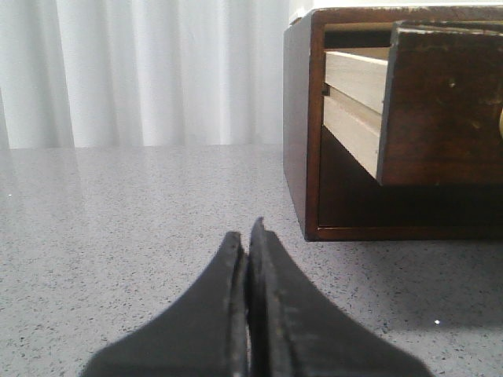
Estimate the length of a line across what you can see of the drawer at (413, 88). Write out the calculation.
Physical size ≈ 7.9 cm
Edge pixels: (413, 21), (413, 184)
Size in the image = 184 − 21 = 163 px
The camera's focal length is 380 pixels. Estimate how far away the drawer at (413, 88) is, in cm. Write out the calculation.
Depth = focal length × physical size / size in the image = 380 × 7.9 / 163 = 18.4 cm
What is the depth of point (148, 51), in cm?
73.4
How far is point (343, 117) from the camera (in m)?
0.28
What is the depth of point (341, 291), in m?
0.30
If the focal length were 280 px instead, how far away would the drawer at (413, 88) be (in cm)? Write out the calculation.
Depth = focal length × physical size / size in the image = 280 × 7.9 / 163 = 13.6 cm
